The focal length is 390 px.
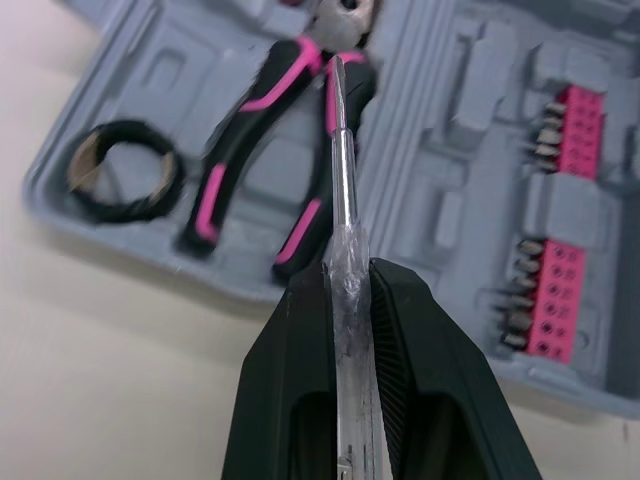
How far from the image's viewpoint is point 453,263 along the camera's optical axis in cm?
14.6

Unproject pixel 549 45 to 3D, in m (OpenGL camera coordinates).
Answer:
(0.103, 0.087, -0.173)

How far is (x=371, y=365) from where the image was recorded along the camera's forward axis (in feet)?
0.287

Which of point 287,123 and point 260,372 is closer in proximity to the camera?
point 260,372

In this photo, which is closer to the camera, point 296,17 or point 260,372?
point 260,372

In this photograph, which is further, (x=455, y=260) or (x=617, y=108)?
(x=617, y=108)

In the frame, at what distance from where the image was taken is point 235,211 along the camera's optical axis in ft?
0.497

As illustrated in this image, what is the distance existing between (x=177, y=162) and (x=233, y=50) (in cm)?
5.7

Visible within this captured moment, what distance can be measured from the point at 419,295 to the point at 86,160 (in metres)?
0.132

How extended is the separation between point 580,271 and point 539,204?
0.029m

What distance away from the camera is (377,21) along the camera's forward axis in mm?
171

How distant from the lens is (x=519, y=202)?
0.160 metres

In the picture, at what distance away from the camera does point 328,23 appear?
6.63 inches

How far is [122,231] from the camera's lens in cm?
13.5

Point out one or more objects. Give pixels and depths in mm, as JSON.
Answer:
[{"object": "slim screwdriver", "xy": [339, 179], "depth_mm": 118}]

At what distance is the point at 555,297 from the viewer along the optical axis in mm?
142

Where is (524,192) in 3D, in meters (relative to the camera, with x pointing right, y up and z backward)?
(0.084, 0.020, -0.161)

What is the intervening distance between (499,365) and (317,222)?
79mm
